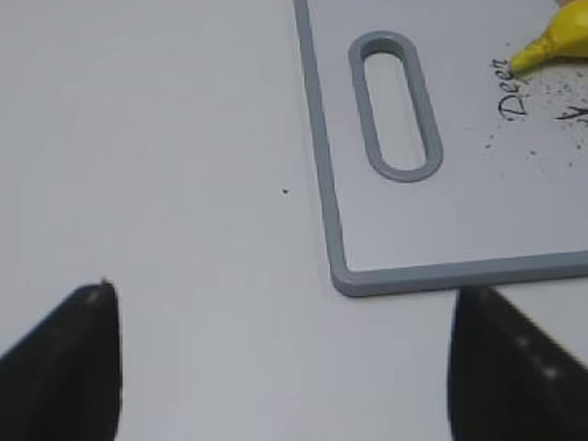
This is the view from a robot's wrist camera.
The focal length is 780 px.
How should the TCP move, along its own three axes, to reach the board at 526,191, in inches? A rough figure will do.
5 inches to the right, 3 inches down, 9 inches forward
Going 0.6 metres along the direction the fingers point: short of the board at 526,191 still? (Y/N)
N
